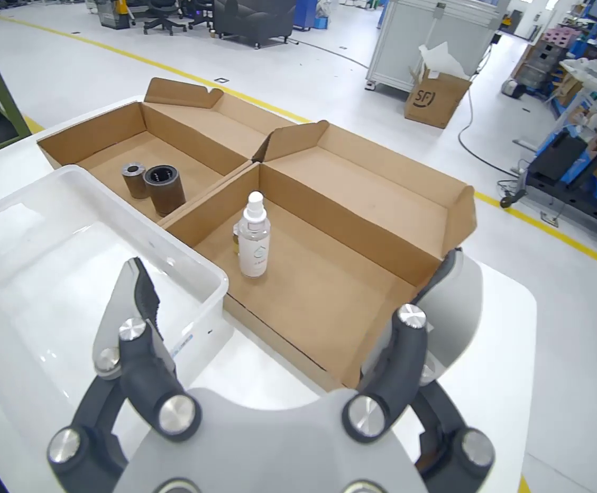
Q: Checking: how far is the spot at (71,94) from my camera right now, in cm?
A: The spot at (71,94) is at a depth of 169.8 cm.
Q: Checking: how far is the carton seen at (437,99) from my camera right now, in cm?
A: The carton seen at (437,99) is at a depth of 194.9 cm.
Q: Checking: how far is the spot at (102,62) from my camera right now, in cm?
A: The spot at (102,62) is at a depth of 213.8 cm.
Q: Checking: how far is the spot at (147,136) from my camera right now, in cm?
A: The spot at (147,136) is at a depth of 52.7 cm.
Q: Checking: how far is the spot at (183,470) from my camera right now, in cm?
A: The spot at (183,470) is at a depth of 4.8 cm.
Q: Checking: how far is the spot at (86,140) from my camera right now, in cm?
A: The spot at (86,140) is at a depth of 44.8 cm.
